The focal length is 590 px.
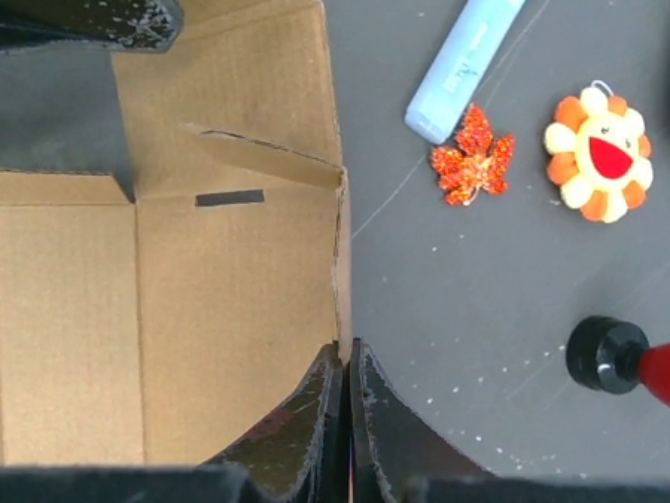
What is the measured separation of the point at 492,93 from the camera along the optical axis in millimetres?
286

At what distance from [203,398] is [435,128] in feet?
0.497

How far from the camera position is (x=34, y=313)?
0.700ft

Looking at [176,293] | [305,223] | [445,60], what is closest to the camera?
[305,223]

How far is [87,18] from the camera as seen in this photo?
135 millimetres

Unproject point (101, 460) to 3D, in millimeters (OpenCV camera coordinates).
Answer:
(-88, 79, 220)

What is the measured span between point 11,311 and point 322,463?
0.578ft

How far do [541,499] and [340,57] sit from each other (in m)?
0.245

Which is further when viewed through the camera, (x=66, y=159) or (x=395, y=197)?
(x=395, y=197)

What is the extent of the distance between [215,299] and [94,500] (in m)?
0.175

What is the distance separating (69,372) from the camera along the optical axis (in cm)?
21.7

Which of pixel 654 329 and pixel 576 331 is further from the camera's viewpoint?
pixel 654 329

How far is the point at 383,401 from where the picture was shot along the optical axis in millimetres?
103

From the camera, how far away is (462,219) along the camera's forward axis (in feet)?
0.928

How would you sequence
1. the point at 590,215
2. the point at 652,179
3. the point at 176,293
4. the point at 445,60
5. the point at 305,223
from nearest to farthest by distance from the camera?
the point at 305,223 < the point at 176,293 < the point at 445,60 < the point at 590,215 < the point at 652,179

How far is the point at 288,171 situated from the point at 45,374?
11.9cm

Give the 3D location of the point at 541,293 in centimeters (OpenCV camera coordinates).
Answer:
(10.9, 2.2, 30.3)

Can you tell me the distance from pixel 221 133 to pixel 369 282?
0.361ft

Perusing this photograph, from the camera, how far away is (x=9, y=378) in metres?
0.211

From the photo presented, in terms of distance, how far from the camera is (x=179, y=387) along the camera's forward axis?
0.214 m

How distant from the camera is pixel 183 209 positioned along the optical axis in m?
0.211

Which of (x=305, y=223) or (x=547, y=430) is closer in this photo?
(x=305, y=223)

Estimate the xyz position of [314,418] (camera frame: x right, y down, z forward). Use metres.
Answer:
(-0.003, 0.027, 0.094)
